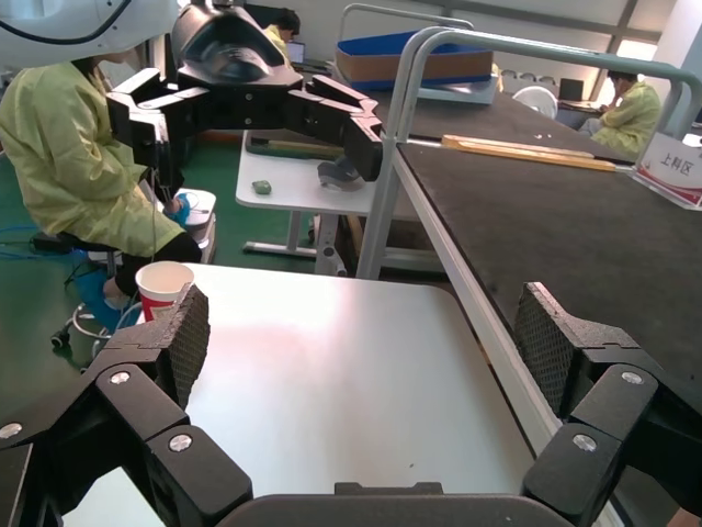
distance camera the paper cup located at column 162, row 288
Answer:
From the lens, the paper cup located at column 162, row 288 is about 68.4 centimeters away.
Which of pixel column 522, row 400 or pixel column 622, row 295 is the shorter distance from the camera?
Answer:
Of pixel column 522, row 400 and pixel column 622, row 295, the one in front from the camera's view is pixel column 522, row 400.
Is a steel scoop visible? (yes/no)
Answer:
no
